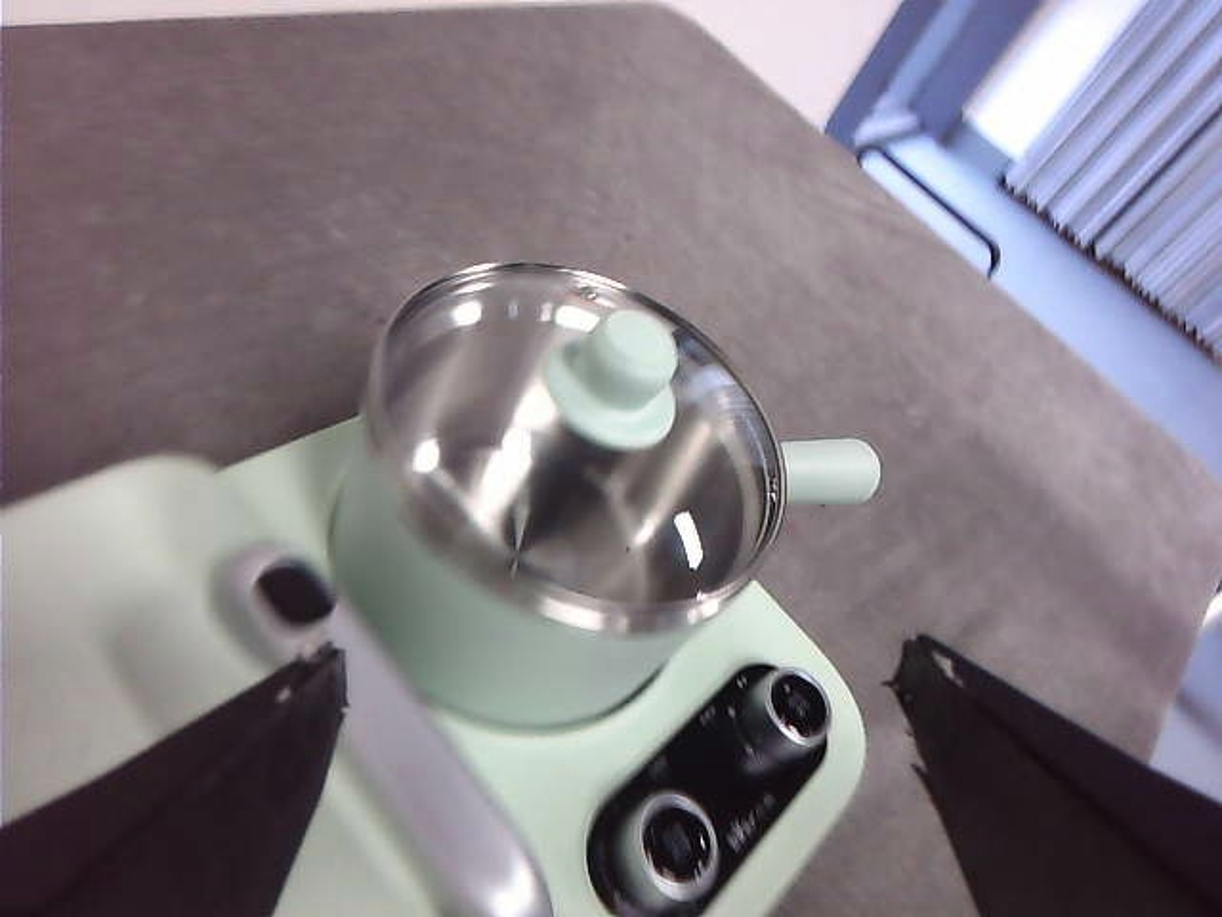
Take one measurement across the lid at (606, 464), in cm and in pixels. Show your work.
Real span ~ 15.3 cm
Edges: (385, 330), (757, 557)
Span in pixels = sqrt((757 - 385)**2 + (557 - 330)**2) = 436 px
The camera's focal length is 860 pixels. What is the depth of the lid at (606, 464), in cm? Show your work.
Distance from the camera = focal length * real span / span in pixels = 860 * 15.3 / 436 = 30.2 cm
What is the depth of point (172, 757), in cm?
9.0
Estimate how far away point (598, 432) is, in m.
0.288
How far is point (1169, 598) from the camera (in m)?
0.652
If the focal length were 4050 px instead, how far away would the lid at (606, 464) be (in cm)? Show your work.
Distance from the camera = focal length * real span / span in pixels = 4050 * 15.3 / 436 = 142.1 cm
